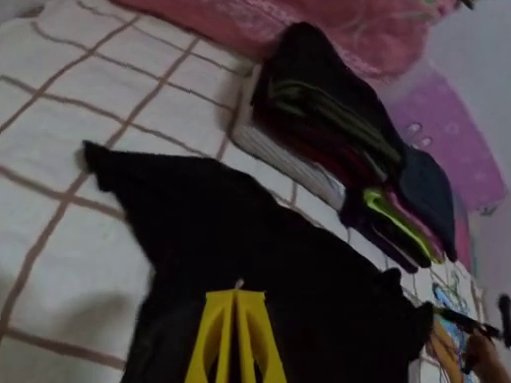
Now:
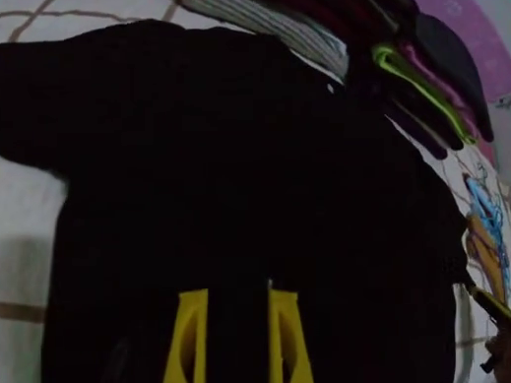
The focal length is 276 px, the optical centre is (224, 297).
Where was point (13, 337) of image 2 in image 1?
[98, 379]
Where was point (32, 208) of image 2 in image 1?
[122, 291]
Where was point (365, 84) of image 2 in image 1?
[354, 217]
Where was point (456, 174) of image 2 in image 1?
[425, 285]
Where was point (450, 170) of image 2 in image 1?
[420, 282]
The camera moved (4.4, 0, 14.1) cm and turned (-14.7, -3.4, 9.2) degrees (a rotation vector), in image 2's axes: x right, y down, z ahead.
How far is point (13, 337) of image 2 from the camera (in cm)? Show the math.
Match in image 1: (98, 379)
Lens distortion: too large to triangulate
Estimated depth: about 17.1 cm
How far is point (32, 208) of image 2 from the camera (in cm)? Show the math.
Match in image 1: (122, 291)
Lens distortion: too large to triangulate
Estimated depth: about 18.9 cm
